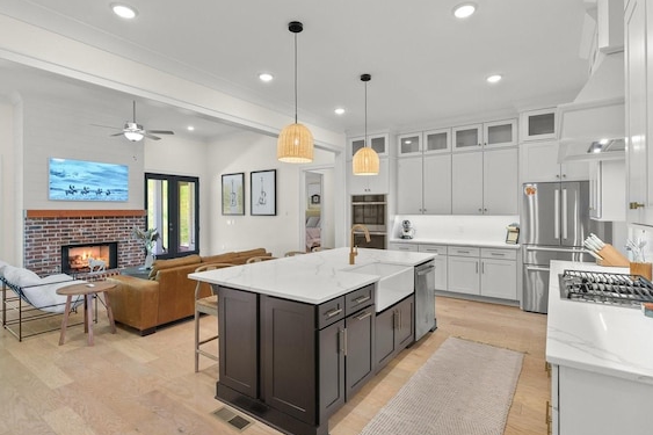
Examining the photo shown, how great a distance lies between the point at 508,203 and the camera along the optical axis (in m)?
5.08

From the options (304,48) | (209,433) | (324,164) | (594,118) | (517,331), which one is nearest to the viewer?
(594,118)

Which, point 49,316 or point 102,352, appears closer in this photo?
point 102,352

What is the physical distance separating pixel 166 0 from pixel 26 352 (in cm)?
351

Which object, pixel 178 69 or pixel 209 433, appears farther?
pixel 178 69

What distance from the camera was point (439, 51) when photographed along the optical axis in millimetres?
3266

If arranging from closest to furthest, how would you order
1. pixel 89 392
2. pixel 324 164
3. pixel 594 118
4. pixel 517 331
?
pixel 594 118
pixel 89 392
pixel 517 331
pixel 324 164

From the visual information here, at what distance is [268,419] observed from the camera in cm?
228

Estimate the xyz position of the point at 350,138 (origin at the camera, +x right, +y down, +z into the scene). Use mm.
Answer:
(446, -1446, 6322)

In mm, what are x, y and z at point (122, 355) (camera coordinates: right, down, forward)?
(-1974, 1334, 3328)

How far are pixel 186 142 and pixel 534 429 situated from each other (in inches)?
325

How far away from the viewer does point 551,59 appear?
3462 mm

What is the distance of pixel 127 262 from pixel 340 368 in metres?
5.89

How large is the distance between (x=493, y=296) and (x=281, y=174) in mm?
4691

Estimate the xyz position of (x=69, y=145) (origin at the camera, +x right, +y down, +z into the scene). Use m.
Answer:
(-4.42, -1.23, 5.89)

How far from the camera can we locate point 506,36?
2.99m

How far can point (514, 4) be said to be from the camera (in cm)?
252

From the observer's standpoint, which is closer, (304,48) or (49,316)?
(304,48)

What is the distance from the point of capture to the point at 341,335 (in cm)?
228

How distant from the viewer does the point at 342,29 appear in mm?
2855

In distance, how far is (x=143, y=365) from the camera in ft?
10.2

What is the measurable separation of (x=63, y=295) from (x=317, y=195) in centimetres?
513

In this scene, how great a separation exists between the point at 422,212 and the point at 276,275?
3.73 meters
